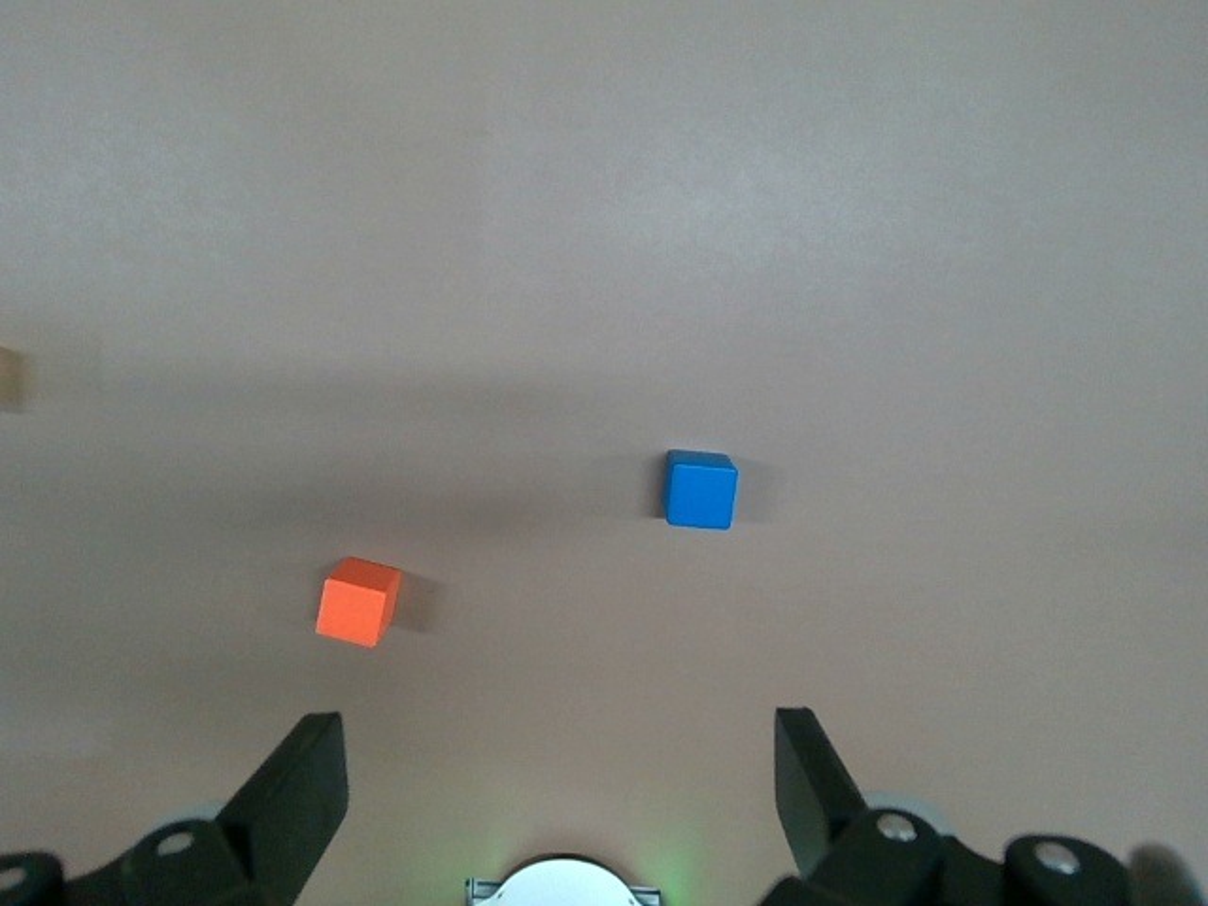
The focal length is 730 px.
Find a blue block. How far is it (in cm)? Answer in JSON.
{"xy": [703, 480], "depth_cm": 55.1}
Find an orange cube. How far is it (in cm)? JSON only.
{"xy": [359, 589], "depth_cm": 57.4}
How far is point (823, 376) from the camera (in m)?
0.581
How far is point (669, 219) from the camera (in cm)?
55.4
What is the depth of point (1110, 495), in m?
0.603
